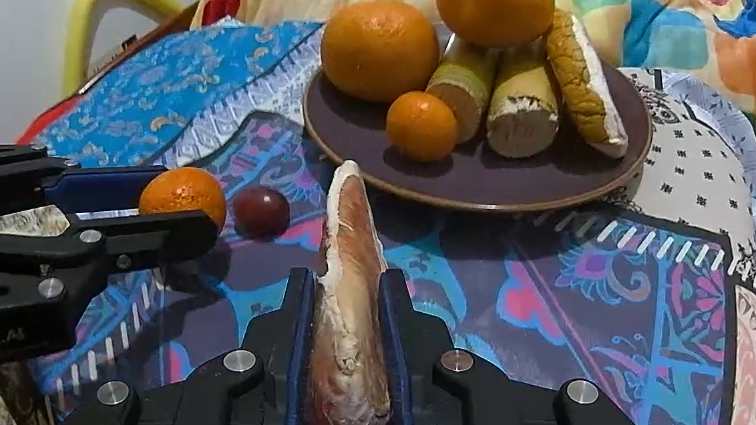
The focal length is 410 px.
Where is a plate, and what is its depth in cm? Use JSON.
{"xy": [566, 175], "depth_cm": 16.7}
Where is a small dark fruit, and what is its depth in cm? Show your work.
Location: (262, 211)
Opposite edges: (260, 186), (260, 238)
Size in pixels = 238 - 186 = 52 px
Real size ≈ 2.3 cm
Depth = focal length · real size / size in pixels = 410 · 2.3 / 52 = 18.1 cm
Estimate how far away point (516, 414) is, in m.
0.06
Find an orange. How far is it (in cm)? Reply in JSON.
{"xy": [377, 48], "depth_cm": 19.8}
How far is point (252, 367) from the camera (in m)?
0.07
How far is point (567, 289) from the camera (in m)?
0.14
